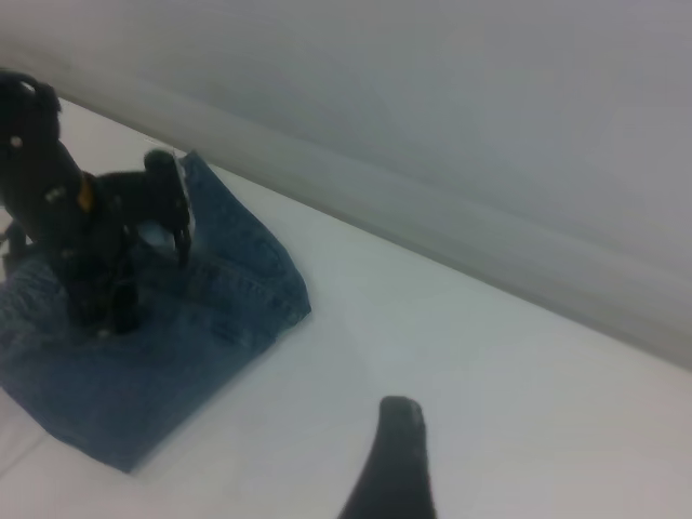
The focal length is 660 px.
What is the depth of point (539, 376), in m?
0.65
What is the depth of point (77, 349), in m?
0.64
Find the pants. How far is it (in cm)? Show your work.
Position in the image: (162, 368)
Endpoints: (25, 410), (249, 212)
Apparent size = √((249 − 25)² + (410 − 212)²) = 299 px
Real size ≈ 29.6 cm
Depth = focal length × real size / apparent size = 660 × 29.6 / 299 = 65.3 cm
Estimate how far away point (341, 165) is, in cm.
77.5
